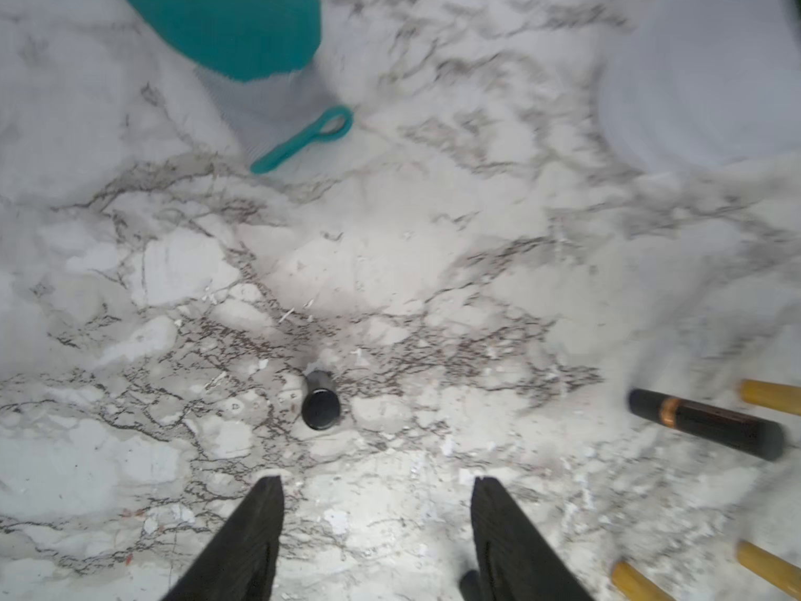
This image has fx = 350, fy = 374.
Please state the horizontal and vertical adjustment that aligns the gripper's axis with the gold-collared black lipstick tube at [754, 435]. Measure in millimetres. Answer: Right by 207 millimetres, down by 64 millimetres.
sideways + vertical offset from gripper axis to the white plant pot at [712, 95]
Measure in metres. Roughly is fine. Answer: Right by 0.17 metres, up by 0.09 metres.
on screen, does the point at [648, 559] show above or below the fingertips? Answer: Below.
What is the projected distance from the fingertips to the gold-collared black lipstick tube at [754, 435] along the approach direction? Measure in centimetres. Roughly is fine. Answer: 8 centimetres.
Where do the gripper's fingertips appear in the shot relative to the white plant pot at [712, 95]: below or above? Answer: Below.
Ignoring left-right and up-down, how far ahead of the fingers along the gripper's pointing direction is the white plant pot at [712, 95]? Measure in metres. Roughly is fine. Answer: 0.13 metres.
